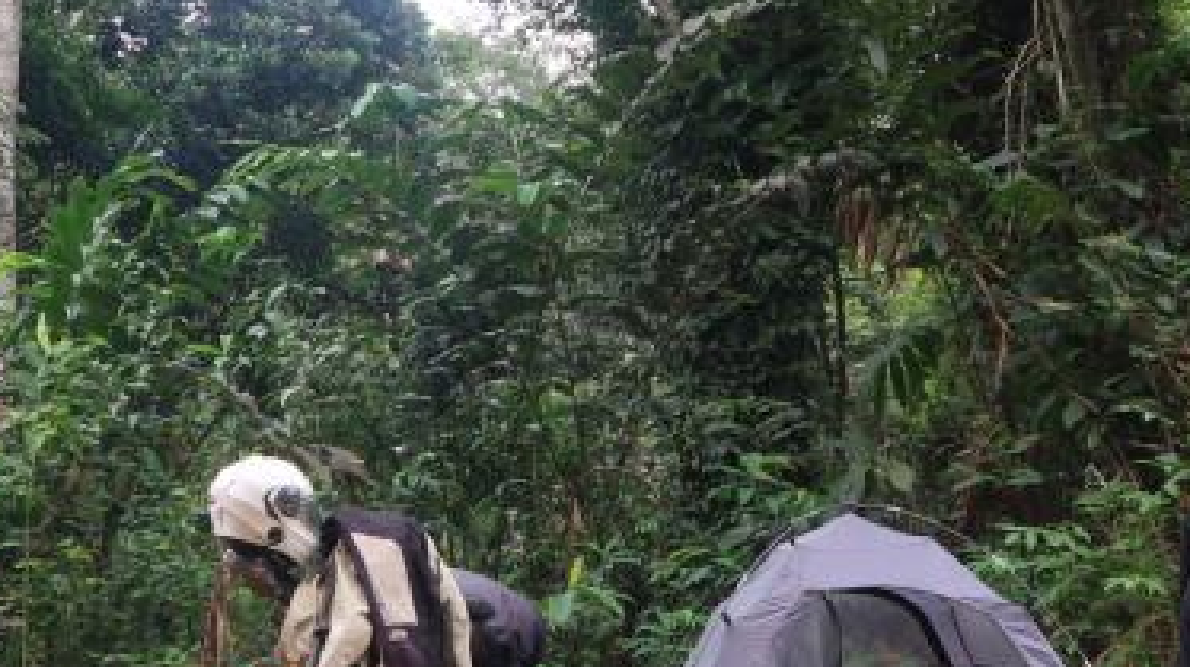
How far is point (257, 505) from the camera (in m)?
4.36
